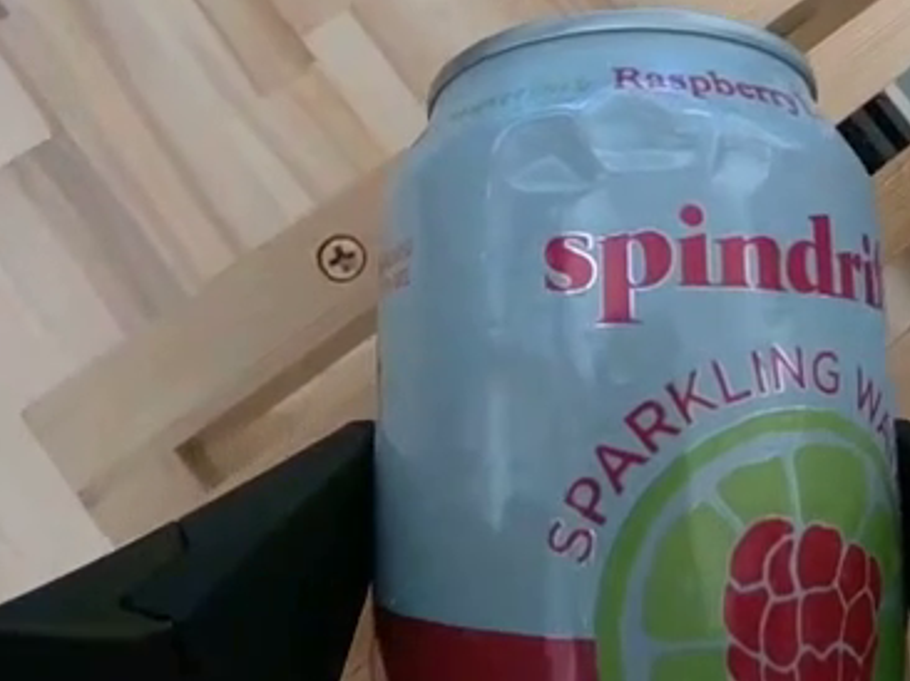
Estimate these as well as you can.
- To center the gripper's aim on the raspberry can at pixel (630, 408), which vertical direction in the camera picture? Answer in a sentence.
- As shown by the wrist cam, the gripper reaches the raspberry can at pixel (630, 408) in aim by moving up.
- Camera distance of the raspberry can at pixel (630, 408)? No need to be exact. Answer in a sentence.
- The distance from the camera to the raspberry can at pixel (630, 408) is 7 cm.
